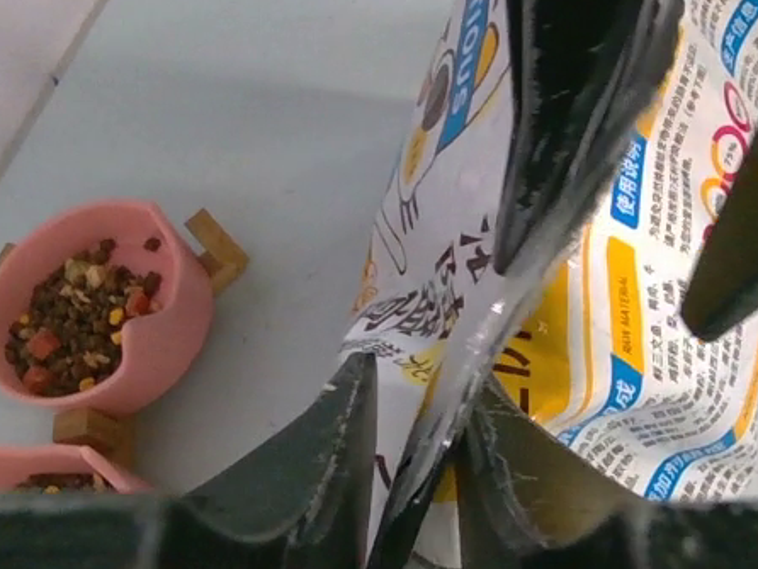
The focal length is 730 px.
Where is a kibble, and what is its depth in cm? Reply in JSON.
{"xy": [92, 294], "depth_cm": 42.7}
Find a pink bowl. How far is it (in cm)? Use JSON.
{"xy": [162, 335], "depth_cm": 38.9}
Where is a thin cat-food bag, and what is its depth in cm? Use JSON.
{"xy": [646, 396], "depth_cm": 17.7}
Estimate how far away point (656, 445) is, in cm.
19.5
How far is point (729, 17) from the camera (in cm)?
24.4
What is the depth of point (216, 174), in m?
0.504
